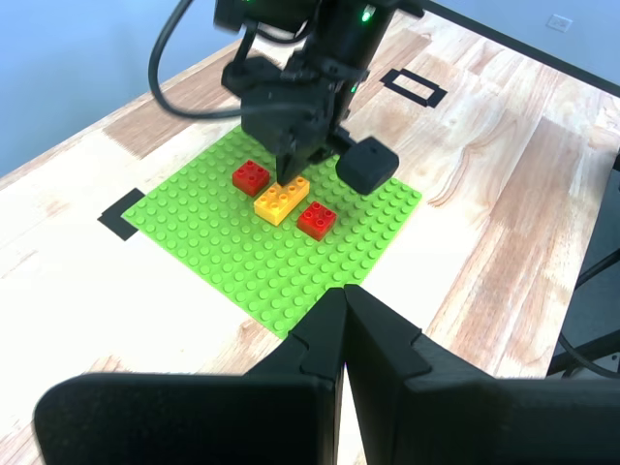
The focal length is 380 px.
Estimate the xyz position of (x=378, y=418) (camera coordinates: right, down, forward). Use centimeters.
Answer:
(1.3, 3.5, 7.1)

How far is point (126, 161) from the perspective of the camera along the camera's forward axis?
464 mm

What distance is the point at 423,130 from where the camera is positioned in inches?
22.00

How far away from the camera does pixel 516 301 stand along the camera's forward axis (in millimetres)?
415

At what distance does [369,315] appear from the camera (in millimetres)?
83

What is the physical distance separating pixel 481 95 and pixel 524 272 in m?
0.331

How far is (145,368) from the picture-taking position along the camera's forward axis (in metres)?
0.336

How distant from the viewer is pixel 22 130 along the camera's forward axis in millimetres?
931

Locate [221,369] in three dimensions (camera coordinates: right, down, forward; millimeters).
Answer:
(-78, 125, 344)

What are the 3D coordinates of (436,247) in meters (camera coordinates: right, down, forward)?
(0.151, 0.018, 0.444)

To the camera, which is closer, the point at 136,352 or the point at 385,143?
the point at 136,352

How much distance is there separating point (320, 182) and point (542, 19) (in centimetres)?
265.4

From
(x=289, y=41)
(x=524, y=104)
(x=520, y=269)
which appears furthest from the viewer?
(x=524, y=104)

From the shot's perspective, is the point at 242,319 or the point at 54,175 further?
the point at 54,175

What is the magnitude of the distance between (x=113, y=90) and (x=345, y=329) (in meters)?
1.232

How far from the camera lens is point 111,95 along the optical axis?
109.2 cm

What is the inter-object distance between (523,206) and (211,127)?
42.6 cm

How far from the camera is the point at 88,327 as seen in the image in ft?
1.149

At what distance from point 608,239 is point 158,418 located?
2.030 meters

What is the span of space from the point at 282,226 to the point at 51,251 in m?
0.240

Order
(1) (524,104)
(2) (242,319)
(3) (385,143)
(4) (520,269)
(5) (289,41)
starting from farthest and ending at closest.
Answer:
(1) (524,104) → (3) (385,143) → (4) (520,269) → (2) (242,319) → (5) (289,41)

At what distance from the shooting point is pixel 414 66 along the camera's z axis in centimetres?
64.9

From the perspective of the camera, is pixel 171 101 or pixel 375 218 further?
pixel 171 101
